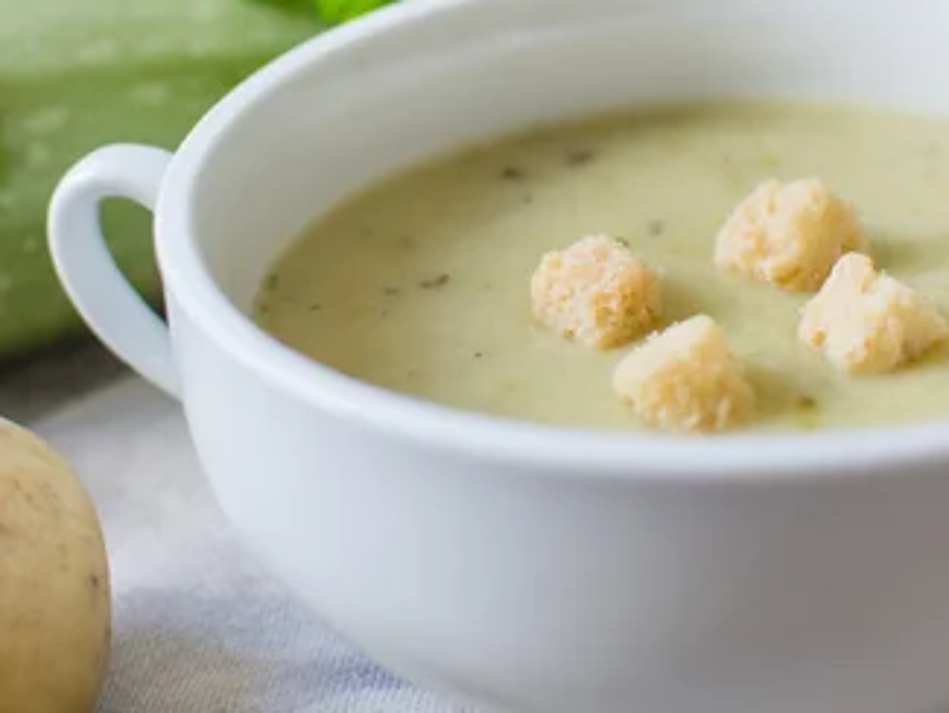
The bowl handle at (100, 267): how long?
30mm
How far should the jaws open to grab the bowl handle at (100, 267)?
14mm
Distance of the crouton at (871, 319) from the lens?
347mm
